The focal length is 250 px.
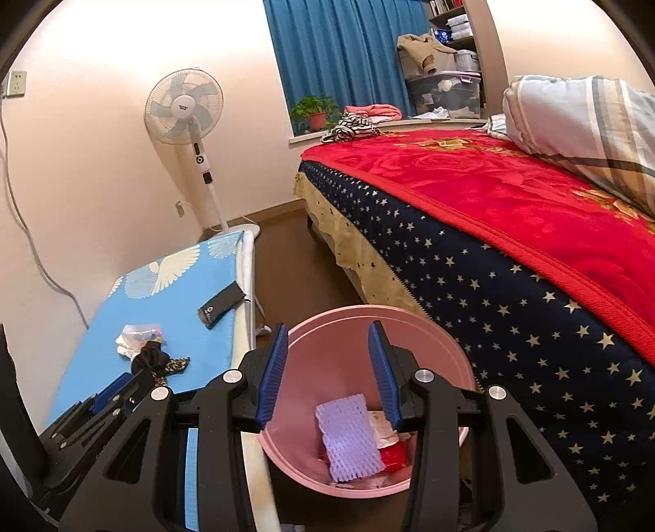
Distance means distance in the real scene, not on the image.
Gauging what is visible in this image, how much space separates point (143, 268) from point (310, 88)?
2.042 m

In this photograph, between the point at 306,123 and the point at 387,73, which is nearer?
the point at 306,123

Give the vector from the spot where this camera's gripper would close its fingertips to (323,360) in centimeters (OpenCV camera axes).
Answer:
(-0.6, 9.9, 22.6)

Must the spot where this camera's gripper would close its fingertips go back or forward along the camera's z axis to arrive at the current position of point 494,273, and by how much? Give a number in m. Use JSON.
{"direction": "forward", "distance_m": 0.055}

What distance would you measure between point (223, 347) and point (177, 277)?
1.036ft

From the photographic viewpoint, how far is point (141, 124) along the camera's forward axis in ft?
2.781

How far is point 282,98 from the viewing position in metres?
1.327

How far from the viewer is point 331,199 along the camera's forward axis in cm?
63.7

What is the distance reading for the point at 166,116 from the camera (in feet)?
3.009

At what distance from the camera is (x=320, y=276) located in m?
1.066

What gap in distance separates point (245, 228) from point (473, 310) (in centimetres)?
147.8

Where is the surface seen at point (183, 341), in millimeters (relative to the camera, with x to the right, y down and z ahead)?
(-224, 114, 336)

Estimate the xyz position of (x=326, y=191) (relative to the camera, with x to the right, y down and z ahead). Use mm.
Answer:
(-3, -220, 692)

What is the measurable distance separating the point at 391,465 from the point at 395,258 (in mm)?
358

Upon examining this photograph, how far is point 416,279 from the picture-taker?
0.320 m

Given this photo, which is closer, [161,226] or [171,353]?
[171,353]

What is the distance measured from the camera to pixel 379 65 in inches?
70.54

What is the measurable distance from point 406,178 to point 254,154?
1.380 metres

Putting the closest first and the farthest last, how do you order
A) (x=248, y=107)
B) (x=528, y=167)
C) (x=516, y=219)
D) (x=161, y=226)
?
(x=516, y=219), (x=528, y=167), (x=161, y=226), (x=248, y=107)

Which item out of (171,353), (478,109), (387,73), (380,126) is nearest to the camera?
(171,353)

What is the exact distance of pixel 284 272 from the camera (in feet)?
3.733

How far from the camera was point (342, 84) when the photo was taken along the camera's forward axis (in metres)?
1.836

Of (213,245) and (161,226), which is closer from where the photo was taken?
(213,245)

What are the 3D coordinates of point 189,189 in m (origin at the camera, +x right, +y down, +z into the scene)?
(-0.910, -0.527, 1.432)

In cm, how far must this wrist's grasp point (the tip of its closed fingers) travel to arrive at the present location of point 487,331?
17.1

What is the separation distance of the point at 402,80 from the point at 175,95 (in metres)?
2.064

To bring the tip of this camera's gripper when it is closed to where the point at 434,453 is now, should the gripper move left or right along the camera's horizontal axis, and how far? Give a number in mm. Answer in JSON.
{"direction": "right", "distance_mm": 26}
